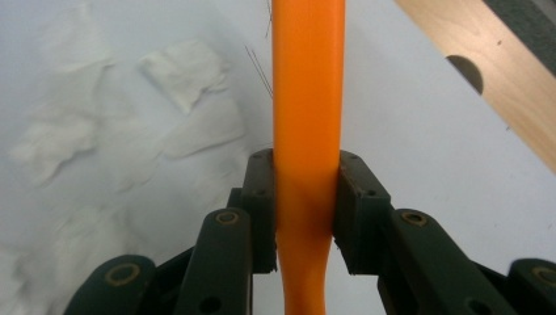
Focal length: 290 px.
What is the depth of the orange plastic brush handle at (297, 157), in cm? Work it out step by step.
Real size ≈ 2.1 cm
Edge pixels: (273, 157), (338, 157)
Apparent size = 338 - 273 = 65 px
Depth = focal length * real size / apparent size = 290 * 2.1 / 65 = 9.4 cm
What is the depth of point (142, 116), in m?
0.192
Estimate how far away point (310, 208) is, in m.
0.094
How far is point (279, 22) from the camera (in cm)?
8.2
